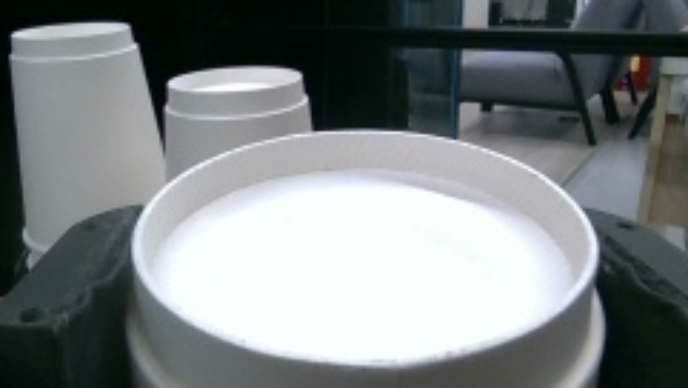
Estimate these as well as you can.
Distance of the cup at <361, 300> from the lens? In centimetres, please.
8.3
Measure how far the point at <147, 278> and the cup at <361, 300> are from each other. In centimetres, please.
2.8
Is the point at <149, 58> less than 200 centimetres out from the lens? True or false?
true
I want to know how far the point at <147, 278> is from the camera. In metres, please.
0.075
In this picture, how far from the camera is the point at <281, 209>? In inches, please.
4.3
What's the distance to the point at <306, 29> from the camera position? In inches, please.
55.4
